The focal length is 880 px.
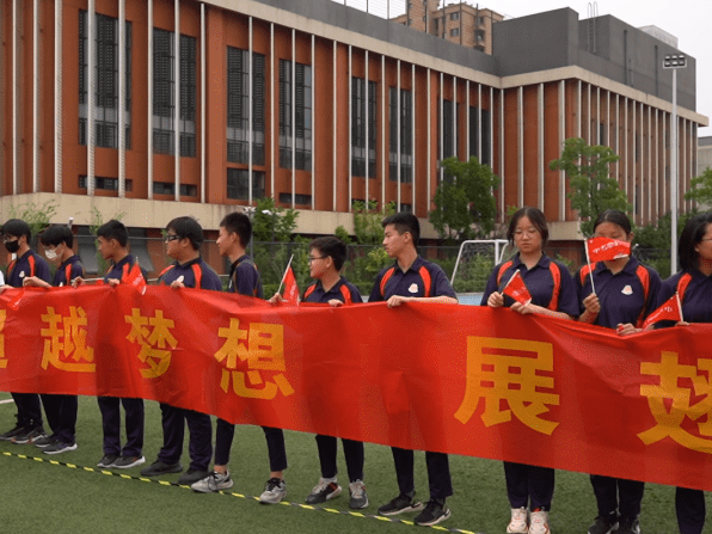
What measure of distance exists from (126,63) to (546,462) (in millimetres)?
31728

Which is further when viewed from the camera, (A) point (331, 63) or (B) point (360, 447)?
(A) point (331, 63)

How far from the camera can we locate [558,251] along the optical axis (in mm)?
53200

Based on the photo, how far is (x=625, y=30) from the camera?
2376 inches

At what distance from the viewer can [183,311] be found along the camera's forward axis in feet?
21.1

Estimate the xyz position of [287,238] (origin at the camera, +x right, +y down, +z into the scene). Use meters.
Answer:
(-2.91, -1.20, 37.01)

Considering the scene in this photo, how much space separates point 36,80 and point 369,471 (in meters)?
28.5

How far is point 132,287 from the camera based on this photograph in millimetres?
6742

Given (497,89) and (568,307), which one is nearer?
(568,307)

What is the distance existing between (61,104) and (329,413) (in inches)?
1133

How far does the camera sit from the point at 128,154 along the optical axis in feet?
112

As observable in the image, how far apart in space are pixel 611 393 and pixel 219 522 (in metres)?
2.43

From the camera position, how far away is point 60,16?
103 feet

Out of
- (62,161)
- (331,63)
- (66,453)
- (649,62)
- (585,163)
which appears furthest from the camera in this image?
(649,62)

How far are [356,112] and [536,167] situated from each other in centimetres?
1468

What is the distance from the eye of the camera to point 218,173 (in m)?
36.8

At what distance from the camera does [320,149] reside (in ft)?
137

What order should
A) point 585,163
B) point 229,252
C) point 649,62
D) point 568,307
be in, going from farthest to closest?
point 649,62, point 585,163, point 229,252, point 568,307

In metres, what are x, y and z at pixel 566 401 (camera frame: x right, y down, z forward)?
(1.16, 0.75, 4.92)

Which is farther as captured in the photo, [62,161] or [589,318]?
[62,161]

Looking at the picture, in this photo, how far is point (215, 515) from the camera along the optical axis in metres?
5.49

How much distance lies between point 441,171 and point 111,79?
21155 millimetres

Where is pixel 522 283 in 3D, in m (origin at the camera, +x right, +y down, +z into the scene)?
(0.93, 0.09, 4.98)
